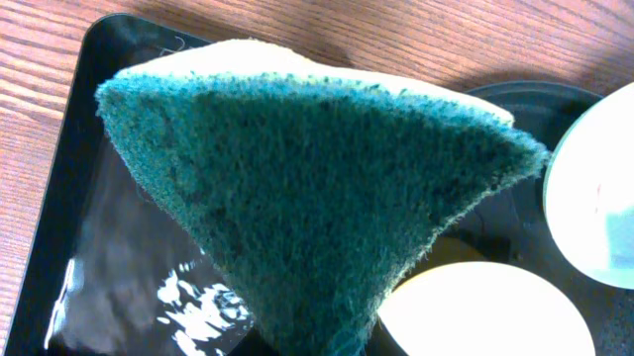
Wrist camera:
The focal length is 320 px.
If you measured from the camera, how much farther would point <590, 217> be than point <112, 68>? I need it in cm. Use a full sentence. Relative to point <112, 68>, point <590, 217> is further back by 5.4 cm.
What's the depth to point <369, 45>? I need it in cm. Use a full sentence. Judging by eye, point <369, 45> is 26.3 cm from the camera.
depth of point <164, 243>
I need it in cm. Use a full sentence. The camera sees point <164, 243> at a depth of 25.1 cm.
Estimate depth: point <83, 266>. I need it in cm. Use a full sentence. The distance from the camera to point <83, 266> is 24.4 cm.
